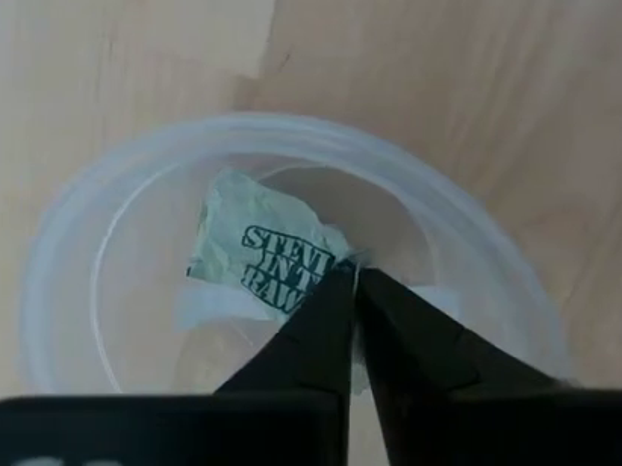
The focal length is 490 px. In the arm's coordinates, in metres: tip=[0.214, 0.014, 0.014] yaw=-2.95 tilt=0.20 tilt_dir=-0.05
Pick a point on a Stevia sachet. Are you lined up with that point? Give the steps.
Stevia sachet: at (256, 248)
Going straight down, the gripper lands at: (361, 239)
Gap right in the picture ≈ -0.028 m
Gap up in the picture ≈ -0.001 m
Picture right, in the arm's axes = (cos(yaw), sin(yaw)) = (cos(-2.95), sin(-2.95)) = (-0.982, -0.190)
Picture up, in the arm's axes = (-sin(yaw), cos(yaw)) = (0.190, -0.982)
Move = gap right × picture right + gap up × picture up = -0.028 × (-0.982, -0.190) + (-0.001) × (0.190, -0.982) = (0.027, 0.006) m
Goal = tip + move = (0.214, 0.014) + (0.027, 0.006) = (0.241, 0.020) m
Length of the move = √(0.027² + 0.006²) = 0.028 m
Lined up (within 0.02 m)? 0.028 ≥ 0.02, so no
